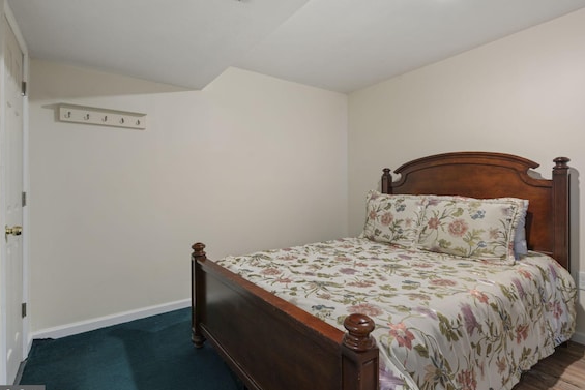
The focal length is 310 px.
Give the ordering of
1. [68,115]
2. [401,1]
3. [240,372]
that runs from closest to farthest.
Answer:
[240,372], [401,1], [68,115]

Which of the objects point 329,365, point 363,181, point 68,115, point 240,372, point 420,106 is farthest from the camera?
point 363,181

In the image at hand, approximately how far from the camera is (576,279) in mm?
2207

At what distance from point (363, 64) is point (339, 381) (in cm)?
285

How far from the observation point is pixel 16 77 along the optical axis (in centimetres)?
202

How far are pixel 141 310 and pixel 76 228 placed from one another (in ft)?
2.88

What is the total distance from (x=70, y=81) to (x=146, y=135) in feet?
2.12

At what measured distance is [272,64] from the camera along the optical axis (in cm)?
313

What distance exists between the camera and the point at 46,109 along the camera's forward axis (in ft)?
7.93

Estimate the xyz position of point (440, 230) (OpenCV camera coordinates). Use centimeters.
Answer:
(113, 27, 235)

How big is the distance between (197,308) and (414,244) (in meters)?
1.72

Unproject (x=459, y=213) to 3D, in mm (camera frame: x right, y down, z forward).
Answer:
(1252, 137, 2306)

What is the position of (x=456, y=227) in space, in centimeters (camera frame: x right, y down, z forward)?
(121, 23, 227)

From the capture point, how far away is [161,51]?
7.28 ft

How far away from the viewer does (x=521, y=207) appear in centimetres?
214

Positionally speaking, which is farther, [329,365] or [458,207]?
[458,207]

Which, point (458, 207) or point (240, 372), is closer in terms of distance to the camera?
point (240, 372)

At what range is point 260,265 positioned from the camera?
2.07 m

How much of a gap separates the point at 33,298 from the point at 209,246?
1.33 meters

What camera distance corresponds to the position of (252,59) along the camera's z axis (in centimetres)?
301

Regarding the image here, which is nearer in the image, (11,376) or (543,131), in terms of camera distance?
(11,376)

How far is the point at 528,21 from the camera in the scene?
226cm

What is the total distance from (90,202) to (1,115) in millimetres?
1109
